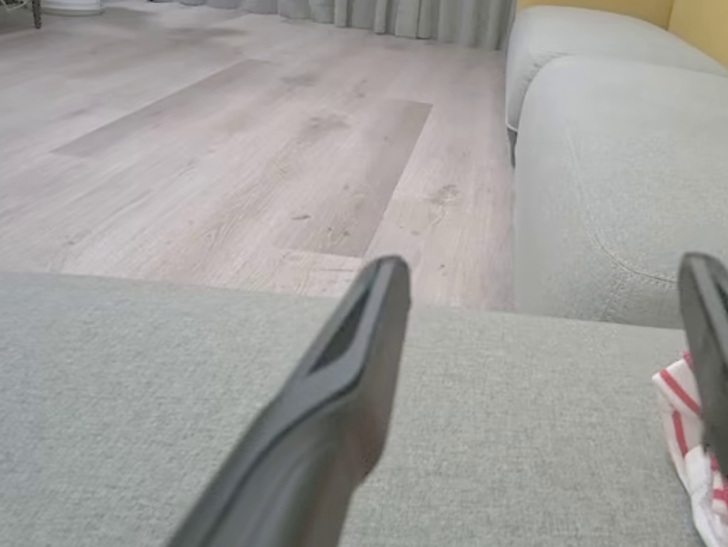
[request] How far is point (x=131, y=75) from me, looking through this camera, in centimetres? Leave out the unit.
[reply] 229.0
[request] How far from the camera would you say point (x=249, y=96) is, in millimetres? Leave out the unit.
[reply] 2182
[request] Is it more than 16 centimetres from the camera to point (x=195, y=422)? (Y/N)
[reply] Y
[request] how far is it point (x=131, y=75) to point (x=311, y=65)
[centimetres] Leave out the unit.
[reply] 66.2
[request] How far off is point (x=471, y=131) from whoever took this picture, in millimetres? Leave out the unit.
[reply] 2055
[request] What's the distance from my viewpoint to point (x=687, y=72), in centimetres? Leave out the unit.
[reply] 127.7
